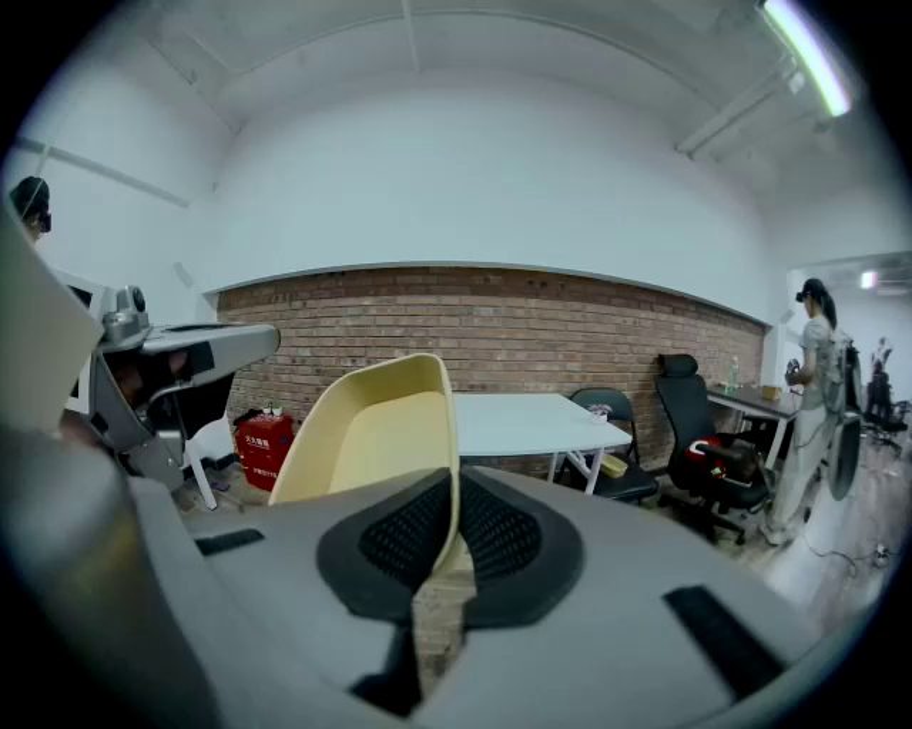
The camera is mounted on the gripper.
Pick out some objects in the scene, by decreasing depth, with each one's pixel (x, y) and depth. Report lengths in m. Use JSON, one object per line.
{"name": "black office chair", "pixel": [636, 484], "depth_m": 0.771}
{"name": "white folding table", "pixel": [488, 425], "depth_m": 0.763}

